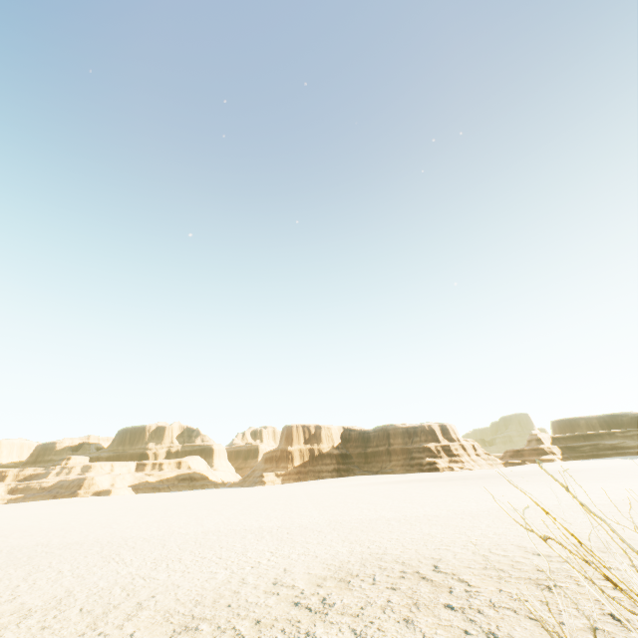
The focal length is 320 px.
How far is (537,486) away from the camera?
54.5 feet

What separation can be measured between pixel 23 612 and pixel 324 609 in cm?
366

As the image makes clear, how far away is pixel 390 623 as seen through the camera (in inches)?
111

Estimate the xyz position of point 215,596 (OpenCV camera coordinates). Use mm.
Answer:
(-1241, 3340, 3838)

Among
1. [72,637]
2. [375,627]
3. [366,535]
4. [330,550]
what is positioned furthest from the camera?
[366,535]

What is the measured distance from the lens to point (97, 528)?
12484mm

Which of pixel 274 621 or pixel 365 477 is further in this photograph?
pixel 365 477

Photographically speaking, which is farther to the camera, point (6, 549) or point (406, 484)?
point (406, 484)

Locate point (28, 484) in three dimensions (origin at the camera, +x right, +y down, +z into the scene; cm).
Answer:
(-6508, 3717, 7144)

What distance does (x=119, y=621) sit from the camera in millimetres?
3311

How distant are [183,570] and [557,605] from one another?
5.11 meters

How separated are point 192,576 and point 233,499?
2605 cm

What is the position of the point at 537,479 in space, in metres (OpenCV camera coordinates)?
(15.67, 11.53, 22.84)

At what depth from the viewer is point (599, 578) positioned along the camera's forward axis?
3.49 m

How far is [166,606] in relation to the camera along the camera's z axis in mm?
3631

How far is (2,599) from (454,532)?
743 cm

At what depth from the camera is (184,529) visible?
33.4 ft

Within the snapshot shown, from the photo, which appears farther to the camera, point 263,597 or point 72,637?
point 263,597

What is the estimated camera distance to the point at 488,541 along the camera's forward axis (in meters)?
5.54

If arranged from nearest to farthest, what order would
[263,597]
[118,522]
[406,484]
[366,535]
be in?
[263,597] → [366,535] → [118,522] → [406,484]

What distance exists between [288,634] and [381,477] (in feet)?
254

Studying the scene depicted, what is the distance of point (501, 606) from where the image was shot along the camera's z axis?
298cm

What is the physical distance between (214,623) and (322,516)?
343 inches
